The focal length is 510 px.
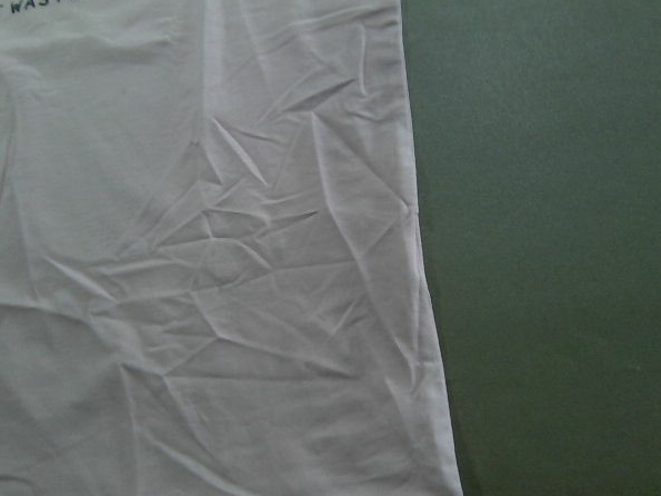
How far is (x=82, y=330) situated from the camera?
0.860 feet

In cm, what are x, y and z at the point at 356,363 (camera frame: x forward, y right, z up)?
(22.9, 1.1, -5.1)

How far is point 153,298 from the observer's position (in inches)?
10.21

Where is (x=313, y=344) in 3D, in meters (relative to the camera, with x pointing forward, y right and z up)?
(0.235, -0.008, -0.044)

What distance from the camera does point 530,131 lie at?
24.3 cm

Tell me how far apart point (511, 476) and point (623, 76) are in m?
0.187

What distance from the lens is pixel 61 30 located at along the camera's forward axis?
32.4cm

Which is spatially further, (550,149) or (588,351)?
(550,149)

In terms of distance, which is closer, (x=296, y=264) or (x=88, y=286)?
(x=296, y=264)

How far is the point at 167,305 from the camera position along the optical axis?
257 millimetres

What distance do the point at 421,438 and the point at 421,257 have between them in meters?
0.079

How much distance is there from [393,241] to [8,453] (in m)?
0.215

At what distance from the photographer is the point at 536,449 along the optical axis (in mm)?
205

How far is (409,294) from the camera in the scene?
231 mm

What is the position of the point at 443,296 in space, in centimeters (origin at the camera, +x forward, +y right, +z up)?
(23.0, 5.1, -2.2)

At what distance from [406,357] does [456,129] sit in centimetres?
11.3

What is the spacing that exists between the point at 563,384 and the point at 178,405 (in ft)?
0.560

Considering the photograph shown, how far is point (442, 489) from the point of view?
0.206 metres

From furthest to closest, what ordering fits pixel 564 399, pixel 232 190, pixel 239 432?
1. pixel 232 190
2. pixel 239 432
3. pixel 564 399

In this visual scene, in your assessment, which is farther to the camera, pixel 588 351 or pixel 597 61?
pixel 597 61

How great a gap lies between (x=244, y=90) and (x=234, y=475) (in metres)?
0.194

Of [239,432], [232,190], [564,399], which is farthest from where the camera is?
[232,190]

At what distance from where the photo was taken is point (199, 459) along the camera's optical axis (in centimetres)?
23.2
